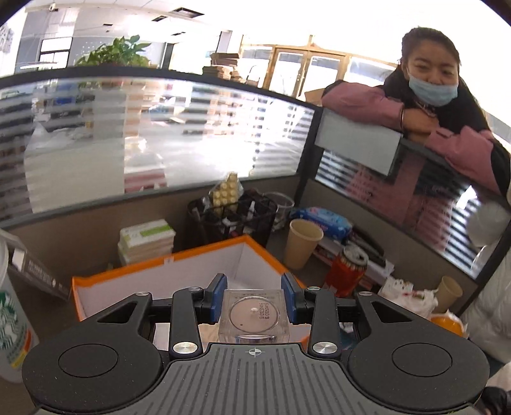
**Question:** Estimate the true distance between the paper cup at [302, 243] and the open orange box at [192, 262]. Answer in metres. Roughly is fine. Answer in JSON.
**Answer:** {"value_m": 0.23}

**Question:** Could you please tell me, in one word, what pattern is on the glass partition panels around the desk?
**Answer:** Stripes

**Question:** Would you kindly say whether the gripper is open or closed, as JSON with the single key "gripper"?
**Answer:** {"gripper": "open"}

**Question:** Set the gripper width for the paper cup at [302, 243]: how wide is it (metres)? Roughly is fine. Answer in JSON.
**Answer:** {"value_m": 0.06}

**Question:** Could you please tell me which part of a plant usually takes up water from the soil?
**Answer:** The roots

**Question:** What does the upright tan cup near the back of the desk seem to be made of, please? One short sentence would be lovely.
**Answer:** It seems to be made of paper.

